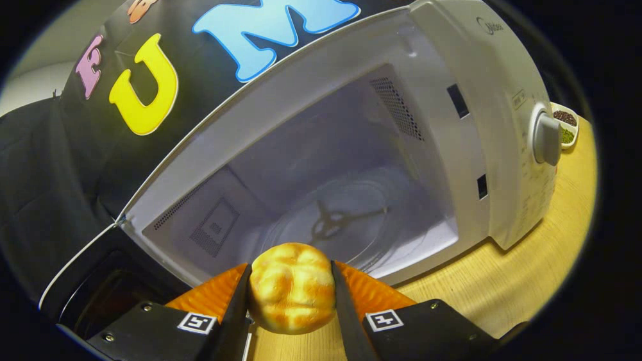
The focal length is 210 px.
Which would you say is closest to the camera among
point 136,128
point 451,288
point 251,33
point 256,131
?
point 256,131

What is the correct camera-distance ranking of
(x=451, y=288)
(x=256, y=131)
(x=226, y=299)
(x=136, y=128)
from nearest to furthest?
(x=226, y=299) < (x=256, y=131) < (x=451, y=288) < (x=136, y=128)

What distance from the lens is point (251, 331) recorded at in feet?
0.660

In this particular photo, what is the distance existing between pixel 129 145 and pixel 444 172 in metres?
0.737

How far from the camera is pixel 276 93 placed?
10.3 cm

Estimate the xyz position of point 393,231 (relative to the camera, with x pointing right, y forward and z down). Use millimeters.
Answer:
(80, 214, 62)

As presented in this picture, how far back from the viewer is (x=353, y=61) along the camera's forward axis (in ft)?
0.304

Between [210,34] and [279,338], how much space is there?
2.198ft

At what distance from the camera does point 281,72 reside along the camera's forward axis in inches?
3.79

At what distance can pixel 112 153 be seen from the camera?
43.3 cm

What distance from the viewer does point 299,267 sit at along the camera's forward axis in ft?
0.389

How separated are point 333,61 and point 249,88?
0.157 ft

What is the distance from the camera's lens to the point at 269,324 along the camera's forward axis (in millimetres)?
91

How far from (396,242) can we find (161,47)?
0.711 m

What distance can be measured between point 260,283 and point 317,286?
1.32 inches

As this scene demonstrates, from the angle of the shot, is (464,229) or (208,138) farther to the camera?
(464,229)

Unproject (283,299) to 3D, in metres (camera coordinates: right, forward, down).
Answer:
(-0.018, 0.099, 0.077)

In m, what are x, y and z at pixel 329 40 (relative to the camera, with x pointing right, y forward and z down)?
(0.008, 0.086, -0.084)

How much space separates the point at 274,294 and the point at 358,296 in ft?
0.151

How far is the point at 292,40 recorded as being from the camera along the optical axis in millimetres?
342

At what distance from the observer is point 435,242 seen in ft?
0.556

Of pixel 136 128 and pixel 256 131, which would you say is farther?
pixel 136 128
